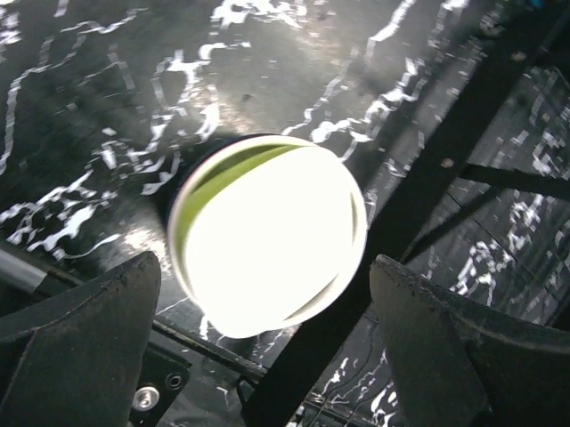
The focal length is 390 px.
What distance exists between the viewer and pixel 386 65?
0.309 meters

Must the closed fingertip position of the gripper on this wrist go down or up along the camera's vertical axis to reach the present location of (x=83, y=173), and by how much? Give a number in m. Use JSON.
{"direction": "up", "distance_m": 0.045}

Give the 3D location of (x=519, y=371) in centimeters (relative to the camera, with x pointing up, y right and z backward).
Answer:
(-2.5, 3.8, -6.2)

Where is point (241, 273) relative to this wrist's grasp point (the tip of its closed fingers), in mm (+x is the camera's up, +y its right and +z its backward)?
(-12, -14, -48)

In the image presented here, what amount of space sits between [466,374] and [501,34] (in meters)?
0.320

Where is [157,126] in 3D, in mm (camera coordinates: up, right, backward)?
(58, -85, -253)

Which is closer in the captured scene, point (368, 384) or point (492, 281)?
point (368, 384)

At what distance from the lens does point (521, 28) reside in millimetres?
298

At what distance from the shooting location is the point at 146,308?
0.429ft

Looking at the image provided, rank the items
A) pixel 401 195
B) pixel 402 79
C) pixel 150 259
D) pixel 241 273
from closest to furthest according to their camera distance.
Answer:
pixel 150 259 → pixel 241 273 → pixel 401 195 → pixel 402 79

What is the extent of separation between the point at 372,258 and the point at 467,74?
0.192m

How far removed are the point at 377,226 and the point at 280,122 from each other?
10.7cm

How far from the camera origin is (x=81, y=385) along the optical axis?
3.37 inches

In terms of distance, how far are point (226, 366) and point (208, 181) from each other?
183 millimetres

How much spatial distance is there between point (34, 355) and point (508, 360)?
84mm

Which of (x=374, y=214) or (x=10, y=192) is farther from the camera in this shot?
(x=374, y=214)

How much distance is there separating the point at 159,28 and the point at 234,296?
17.4 cm

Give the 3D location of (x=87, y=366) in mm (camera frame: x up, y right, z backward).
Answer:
(-37, -47, -89)

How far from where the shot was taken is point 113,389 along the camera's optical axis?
104 mm

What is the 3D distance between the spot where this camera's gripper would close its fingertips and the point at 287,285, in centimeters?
7.9

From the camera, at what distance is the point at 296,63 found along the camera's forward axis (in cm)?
28.0

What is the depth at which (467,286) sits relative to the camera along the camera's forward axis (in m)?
0.399

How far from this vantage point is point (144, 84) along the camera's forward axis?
0.802 feet

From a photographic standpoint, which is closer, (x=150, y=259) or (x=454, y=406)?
(x=454, y=406)

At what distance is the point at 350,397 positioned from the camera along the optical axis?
37.1 cm

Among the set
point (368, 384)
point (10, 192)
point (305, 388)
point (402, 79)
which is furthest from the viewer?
point (368, 384)

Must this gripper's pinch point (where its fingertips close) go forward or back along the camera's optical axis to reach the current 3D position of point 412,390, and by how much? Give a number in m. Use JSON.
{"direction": "back", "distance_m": 0.042}
